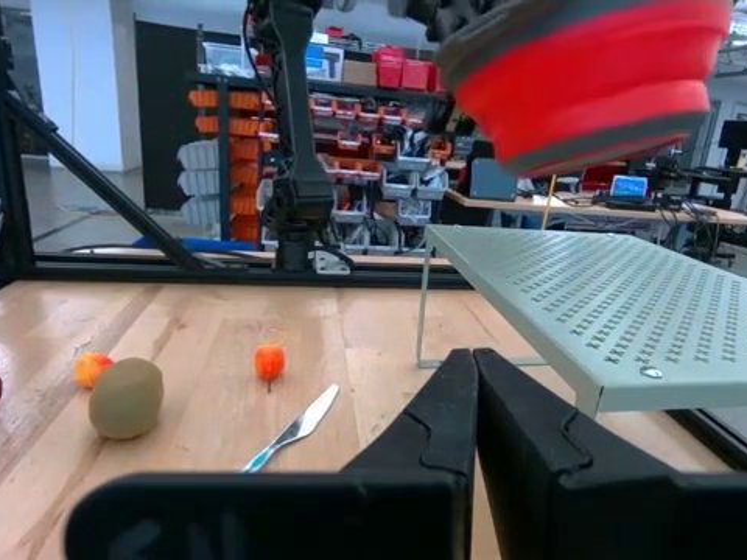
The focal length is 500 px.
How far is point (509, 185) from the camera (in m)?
2.43
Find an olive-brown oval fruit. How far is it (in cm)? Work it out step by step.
Pixel: (126, 397)
Edges: (126, 360), (126, 437)
Span in pixels = 437 − 360 = 77 px
Physical span ≈ 6.0 cm
Distance = focal length × physical span / span in pixels = 500 × 6.0 / 77 = 39.0 cm
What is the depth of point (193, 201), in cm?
279.4
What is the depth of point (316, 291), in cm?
73.5
